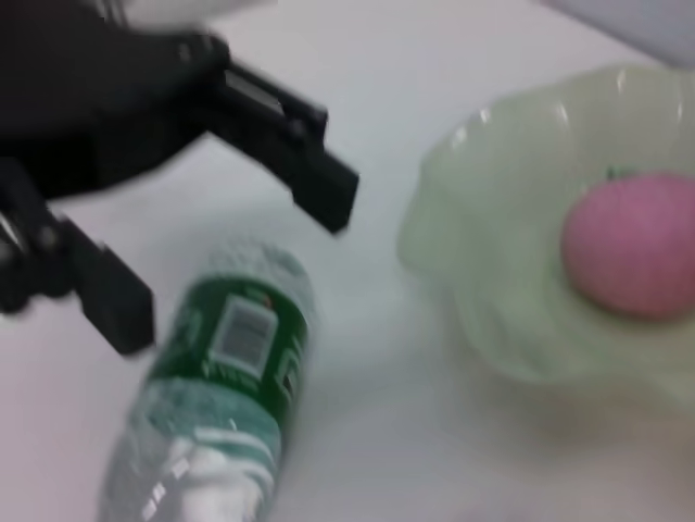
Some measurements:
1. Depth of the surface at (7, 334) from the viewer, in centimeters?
Approximately 36.5 cm.
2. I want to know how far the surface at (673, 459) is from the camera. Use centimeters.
Its depth is about 25.3 cm.
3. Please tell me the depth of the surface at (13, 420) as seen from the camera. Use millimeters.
Approximately 320 mm.
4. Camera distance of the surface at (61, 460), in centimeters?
29.8 cm, roughly.
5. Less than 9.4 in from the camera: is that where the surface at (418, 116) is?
no
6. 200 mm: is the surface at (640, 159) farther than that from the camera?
yes
